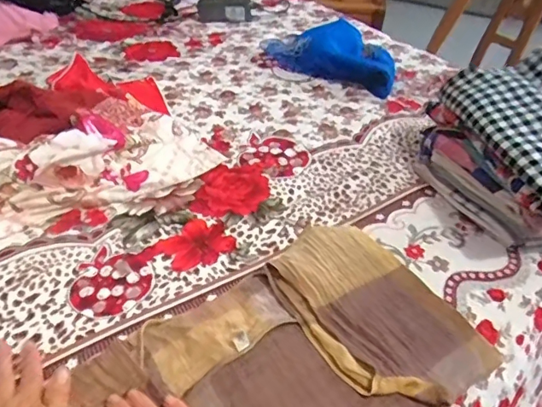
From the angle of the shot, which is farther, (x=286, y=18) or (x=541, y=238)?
(x=286, y=18)

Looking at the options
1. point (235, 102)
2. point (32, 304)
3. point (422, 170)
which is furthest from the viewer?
point (235, 102)

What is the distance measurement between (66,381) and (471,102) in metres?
0.559

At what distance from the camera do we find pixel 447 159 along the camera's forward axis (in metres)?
0.663

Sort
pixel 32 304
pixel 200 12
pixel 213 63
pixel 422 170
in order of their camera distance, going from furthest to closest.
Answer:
pixel 200 12
pixel 213 63
pixel 422 170
pixel 32 304

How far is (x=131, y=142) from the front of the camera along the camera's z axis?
68.3 cm

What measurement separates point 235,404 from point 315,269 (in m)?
0.167

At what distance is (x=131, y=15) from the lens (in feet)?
3.819

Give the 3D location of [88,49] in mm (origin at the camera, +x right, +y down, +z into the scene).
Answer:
(-368, -311, 994)

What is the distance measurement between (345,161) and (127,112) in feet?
1.150

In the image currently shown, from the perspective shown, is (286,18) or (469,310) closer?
(469,310)

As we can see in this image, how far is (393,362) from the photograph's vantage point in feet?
1.507

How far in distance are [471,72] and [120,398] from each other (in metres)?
0.586

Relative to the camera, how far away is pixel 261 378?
44.7cm

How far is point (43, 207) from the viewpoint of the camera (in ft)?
2.006

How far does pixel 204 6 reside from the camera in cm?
113.1

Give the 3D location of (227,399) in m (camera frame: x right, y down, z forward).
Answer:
(-0.037, 0.169, 0.430)

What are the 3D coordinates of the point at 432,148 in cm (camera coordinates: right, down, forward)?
(22.2, -7.7, 68.5)

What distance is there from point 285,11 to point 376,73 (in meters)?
0.391

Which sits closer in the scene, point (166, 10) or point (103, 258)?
point (103, 258)

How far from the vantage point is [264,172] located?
70.6 cm

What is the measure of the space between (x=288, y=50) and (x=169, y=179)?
45.1 cm

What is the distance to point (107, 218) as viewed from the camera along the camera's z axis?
2.037ft
